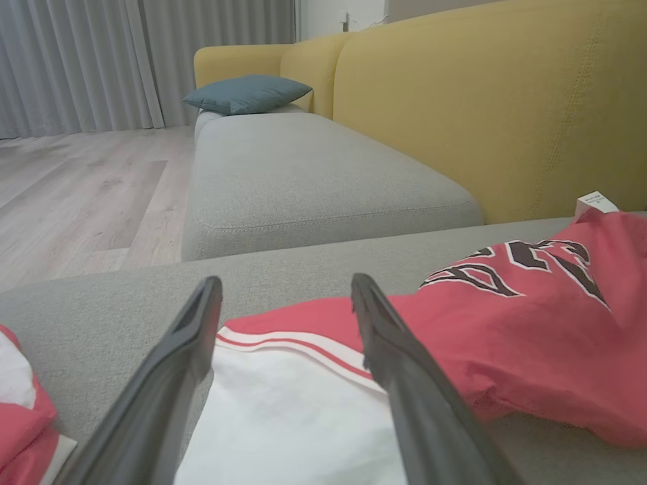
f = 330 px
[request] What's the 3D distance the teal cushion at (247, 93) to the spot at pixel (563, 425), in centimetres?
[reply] 161.1 centimetres
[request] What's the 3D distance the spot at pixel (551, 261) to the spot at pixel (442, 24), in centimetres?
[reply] 80.8 centimetres
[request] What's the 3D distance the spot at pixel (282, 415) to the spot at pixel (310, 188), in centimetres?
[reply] 47.5 centimetres
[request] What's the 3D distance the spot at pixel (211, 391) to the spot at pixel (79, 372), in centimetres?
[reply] 10.5 centimetres
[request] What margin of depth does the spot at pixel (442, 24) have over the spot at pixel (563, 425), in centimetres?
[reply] 63.9 centimetres
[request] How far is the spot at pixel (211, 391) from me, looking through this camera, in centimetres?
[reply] 19.7 centimetres
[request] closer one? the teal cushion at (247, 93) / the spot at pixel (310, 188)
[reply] the spot at pixel (310, 188)
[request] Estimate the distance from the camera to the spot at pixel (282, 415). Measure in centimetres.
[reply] 17.3 centimetres
